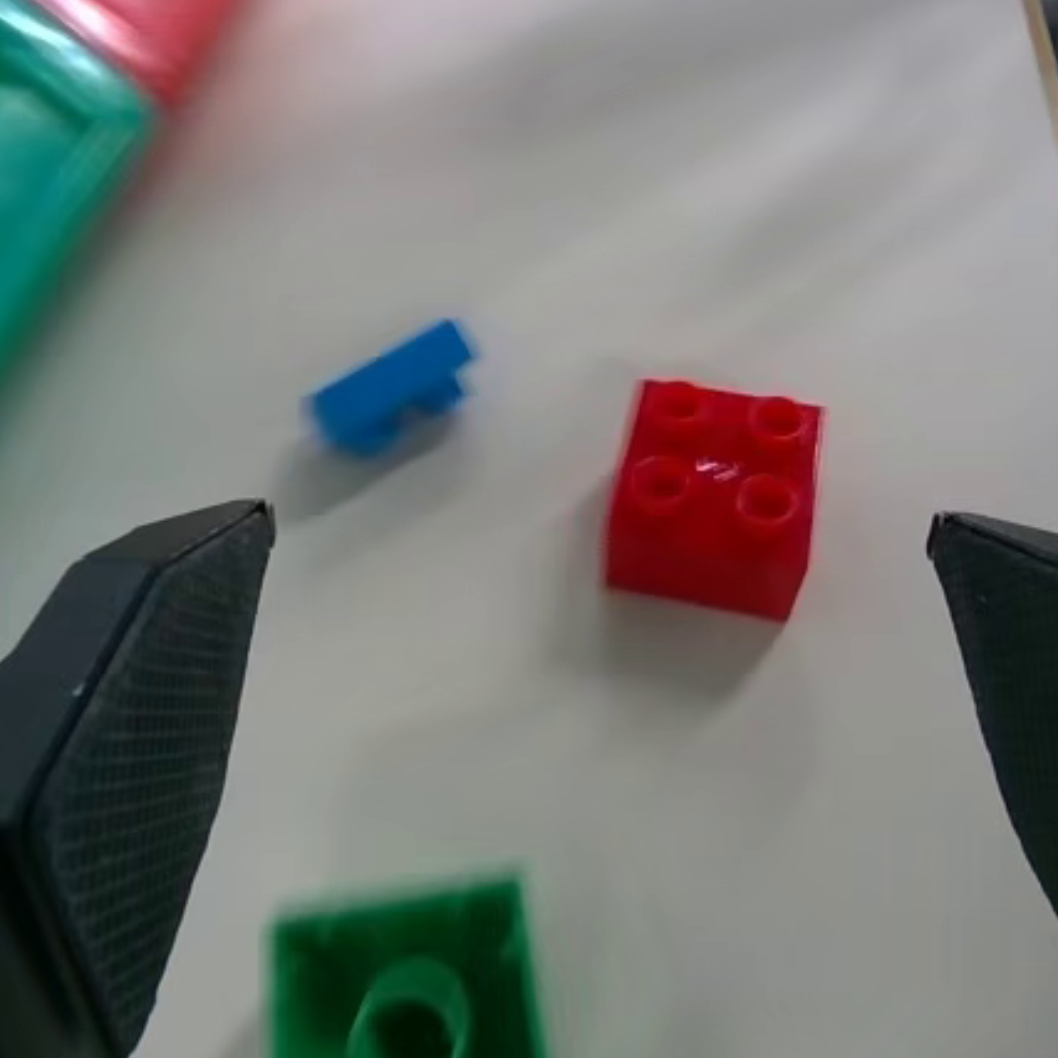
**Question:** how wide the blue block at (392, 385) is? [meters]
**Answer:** approximately 0.015 meters

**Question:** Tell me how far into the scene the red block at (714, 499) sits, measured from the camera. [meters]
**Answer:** approximately 0.156 meters

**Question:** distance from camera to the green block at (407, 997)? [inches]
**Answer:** approximately 4.5 inches

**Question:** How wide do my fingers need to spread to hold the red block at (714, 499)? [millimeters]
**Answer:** approximately 32 millimeters

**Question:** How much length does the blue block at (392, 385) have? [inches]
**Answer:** approximately 1.3 inches

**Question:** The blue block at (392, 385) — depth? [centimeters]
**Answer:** approximately 18.1 centimeters

